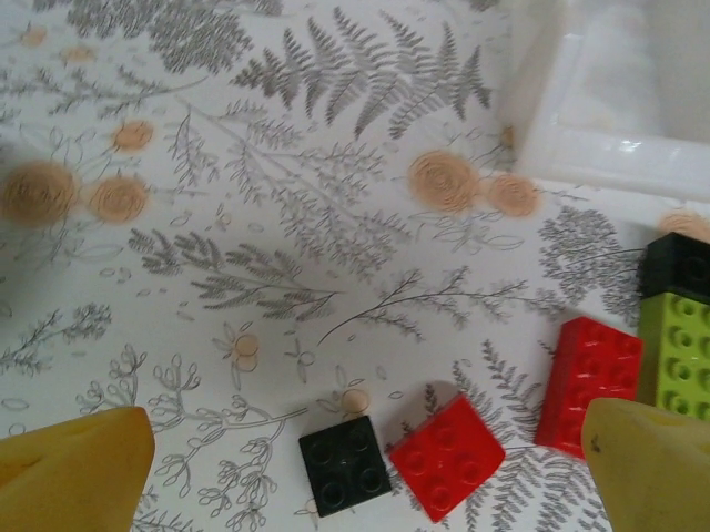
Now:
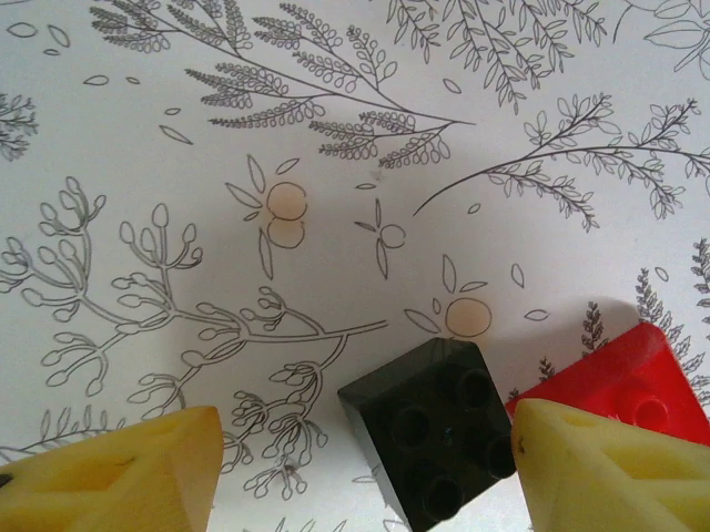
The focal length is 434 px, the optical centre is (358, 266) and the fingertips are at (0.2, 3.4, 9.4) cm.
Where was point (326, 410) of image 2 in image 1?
[275, 467]
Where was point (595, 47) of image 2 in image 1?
[407, 245]
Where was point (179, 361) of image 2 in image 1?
[186, 445]
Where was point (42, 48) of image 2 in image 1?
[116, 279]
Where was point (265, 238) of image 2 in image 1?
[235, 367]
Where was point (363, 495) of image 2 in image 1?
[301, 523]
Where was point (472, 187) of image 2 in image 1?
[349, 326]
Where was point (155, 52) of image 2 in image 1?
[175, 275]
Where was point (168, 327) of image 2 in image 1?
[180, 425]
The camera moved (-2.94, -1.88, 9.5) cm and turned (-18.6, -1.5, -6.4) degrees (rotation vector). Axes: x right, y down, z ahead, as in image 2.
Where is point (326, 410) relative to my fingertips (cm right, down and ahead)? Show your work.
Match in image 1: (275, 467)
Lens distortion: small
Without the rotation = (275, 467) rotated by (18.6, 1.5, 6.4) degrees = (281, 305)
Disparity in y = 305 - 410 = -105 px
Pixels from centre = 305 - 266 = 39 px
Depth = (focal length * move down - pixels from centre * move ahead) / disparity = (434 * (-1.88) - 39 * 9.5) / (-105) = (-815.92 - 370.5) / (-105) = -1186.42 / (-105) = 11.3 cm
Right of the camera = (x - centre x) * depth / focal length = (326 - 358) * 11.3 / 434 = -0.8 cm
Down from the camera = (y - centre y) * depth / focal length = (410 - 266) * 11.3 / 434 = 3.7 cm
Offset = (right, down, depth) - fingertips = (-0.8, 3.7, 11.3) - (0.2, 3.4, 9.4) = (-1.0, 0.3, 1.9) cm
Would the fingertips close on that exact spot? no
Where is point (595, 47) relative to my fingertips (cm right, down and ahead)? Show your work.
Match in image 1: (407, 245)
Lens distortion: small
Without the rotation = (407, 245) rotated by (18.6, 1.5, 6.4) degrees = (433, 103)
Disparity in x = 433 - 595 = -162 px
Pixels from centre = 433 - 358 = 75 px
Depth = (focal length * move right - pixels from centre * move ahead) / disparity = (434 * (-2.94) - 75 * 9.5) / (-162) = (-1275.96 - 712.5) / (-162) = -1988.46 / (-162) = 12.3 cm
Right of the camera = (x - centre x) * depth / focal length = (595 - 358) * 12.3 / 434 = 6.7 cm
Down from the camera = (y - centre y) * depth / focal length = (47 - 266) * 12.3 / 434 = -6.2 cm
Offset = (right, down, depth) - fingertips = (6.7, -6.2, 12.3) - (0.2, 3.4, 9.4) = (6.5, -9.6, 2.9) cm
Would the fingertips close on that exact spot? no
